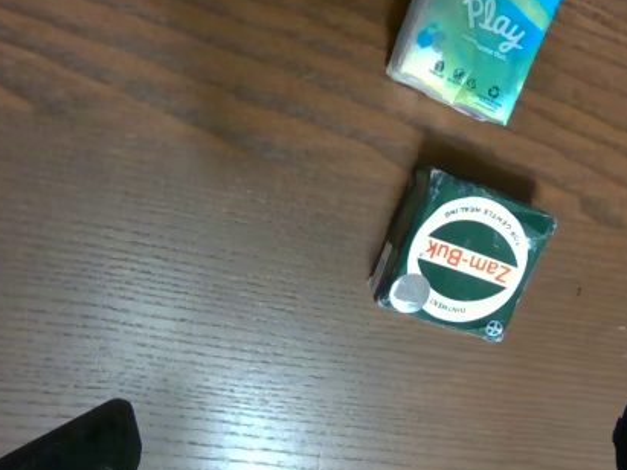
(1) Is the green pack at column 469, row 237 slimmer than 1.1 in? Yes or no?
Solution: No
(2) To reach the teal Play tissue pack at column 479, row 19, which vertical direction in the picture must the green pack at column 469, row 237 travel?
Solution: up
